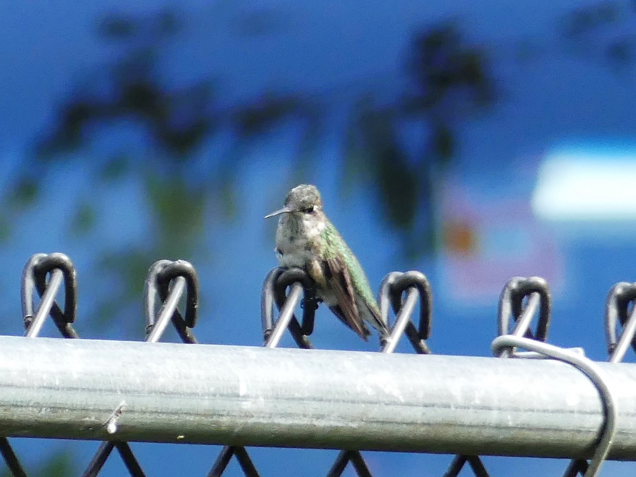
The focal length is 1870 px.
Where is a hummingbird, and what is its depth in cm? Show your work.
Pixel: (326, 260)
Opposite edges: (285, 196), (381, 337)
Apparent size = sqrt((381 - 285)^2 + (337 - 196)^2) = 171 px
Actual size ≈ 7.8 cm
Distance = focal length * actual size / apparent size = 1870 * 7.8 / 171 = 85.3 cm
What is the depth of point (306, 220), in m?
0.852
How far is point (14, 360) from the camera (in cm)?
44.9
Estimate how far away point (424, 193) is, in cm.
83.3
